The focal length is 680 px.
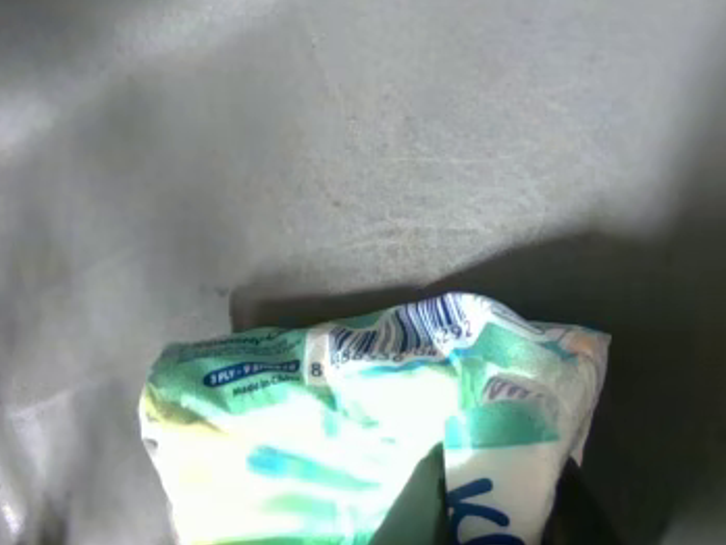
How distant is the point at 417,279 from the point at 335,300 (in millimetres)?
15

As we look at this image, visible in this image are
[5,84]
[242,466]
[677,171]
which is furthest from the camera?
[5,84]

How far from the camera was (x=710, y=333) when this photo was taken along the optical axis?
0.093m

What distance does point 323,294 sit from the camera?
0.387 feet

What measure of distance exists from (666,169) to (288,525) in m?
0.081

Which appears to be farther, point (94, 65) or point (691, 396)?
point (94, 65)

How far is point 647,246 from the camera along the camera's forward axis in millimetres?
94

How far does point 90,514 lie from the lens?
5.79 inches

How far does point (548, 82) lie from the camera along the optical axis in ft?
0.315

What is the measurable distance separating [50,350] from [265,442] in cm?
5.7

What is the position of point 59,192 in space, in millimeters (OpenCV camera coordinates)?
(-55, -15, 136)

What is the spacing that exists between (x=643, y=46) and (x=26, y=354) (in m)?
0.128

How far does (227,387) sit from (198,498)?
0.80 inches

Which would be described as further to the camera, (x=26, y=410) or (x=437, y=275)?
(x=26, y=410)

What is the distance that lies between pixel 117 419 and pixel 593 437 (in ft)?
0.298

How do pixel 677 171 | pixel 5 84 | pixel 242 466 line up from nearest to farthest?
pixel 677 171 < pixel 242 466 < pixel 5 84

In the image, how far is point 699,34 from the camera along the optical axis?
0.086 m

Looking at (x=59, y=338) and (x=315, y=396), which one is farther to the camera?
(x=59, y=338)

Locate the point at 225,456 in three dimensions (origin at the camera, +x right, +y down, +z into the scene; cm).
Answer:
(-2.1, 2.9, 11.3)

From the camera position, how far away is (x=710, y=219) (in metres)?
0.090

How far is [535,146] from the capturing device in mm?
99

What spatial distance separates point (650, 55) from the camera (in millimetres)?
89

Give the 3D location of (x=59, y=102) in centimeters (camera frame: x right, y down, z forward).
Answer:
(-5.4, -3.1, 13.3)
